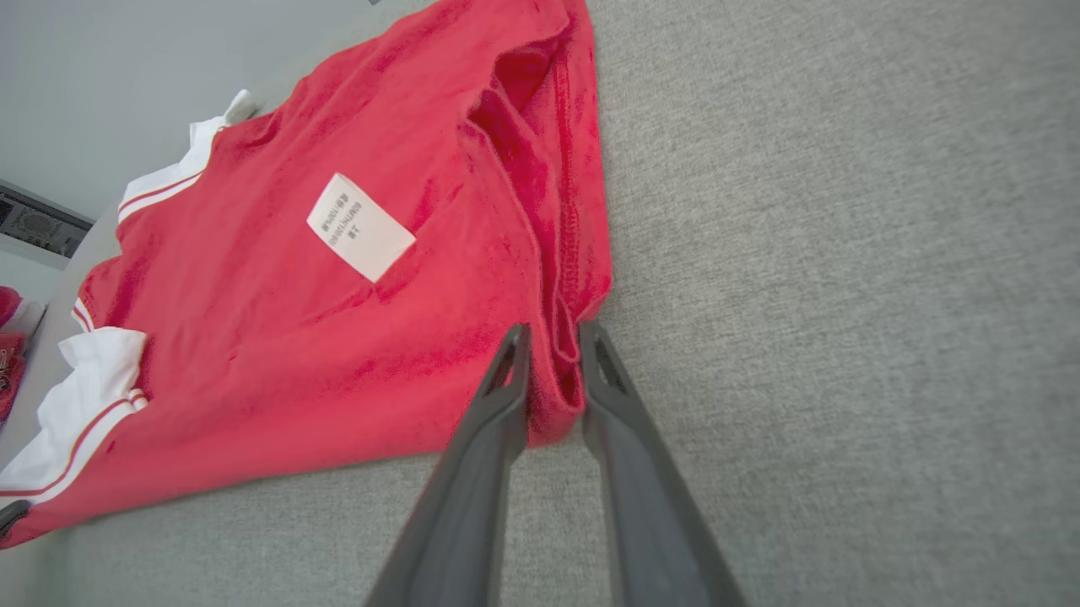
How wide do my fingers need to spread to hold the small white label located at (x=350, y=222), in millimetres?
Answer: 23 millimetres
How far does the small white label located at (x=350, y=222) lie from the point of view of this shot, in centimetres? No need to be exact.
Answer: 14 centimetres
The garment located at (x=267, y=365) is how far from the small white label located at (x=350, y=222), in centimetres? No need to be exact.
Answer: 8 centimetres
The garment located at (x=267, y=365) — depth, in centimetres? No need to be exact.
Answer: 17 centimetres
